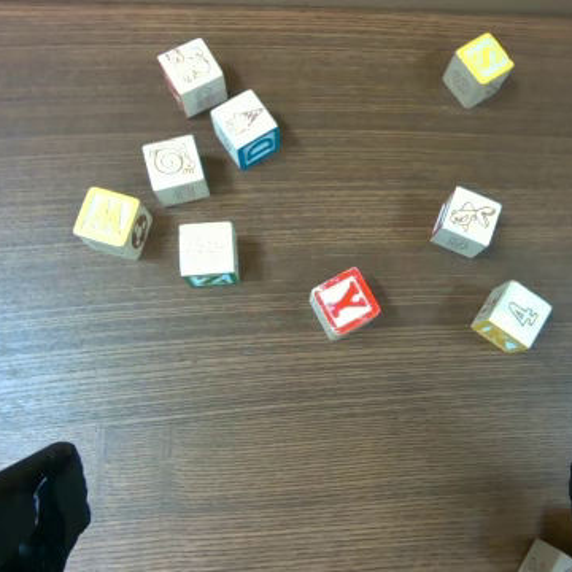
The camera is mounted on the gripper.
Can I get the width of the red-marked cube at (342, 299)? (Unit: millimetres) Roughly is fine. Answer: 33 millimeters
